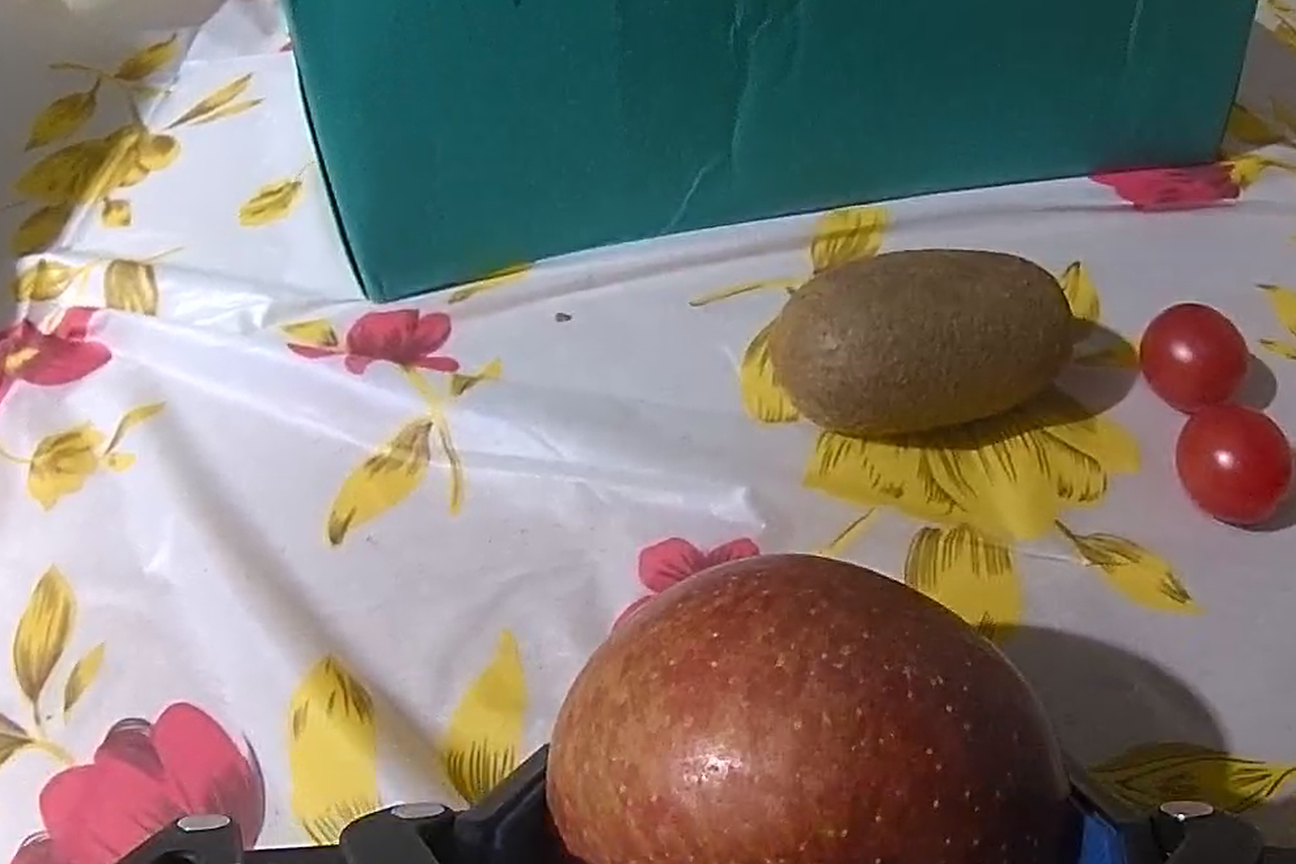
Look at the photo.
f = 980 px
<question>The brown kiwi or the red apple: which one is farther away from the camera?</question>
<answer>It's the brown kiwi.</answer>
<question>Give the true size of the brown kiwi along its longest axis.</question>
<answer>Probably 2.7 in.</answer>
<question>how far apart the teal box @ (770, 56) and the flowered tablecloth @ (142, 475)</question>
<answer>Close to 7.5 in.</answer>
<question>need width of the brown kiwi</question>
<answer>Maybe 1.5 in.</answer>
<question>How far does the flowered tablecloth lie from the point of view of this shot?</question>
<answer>8.0 in from the camera.</answer>
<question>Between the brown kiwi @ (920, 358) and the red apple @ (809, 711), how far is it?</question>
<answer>~4.4 in</answer>
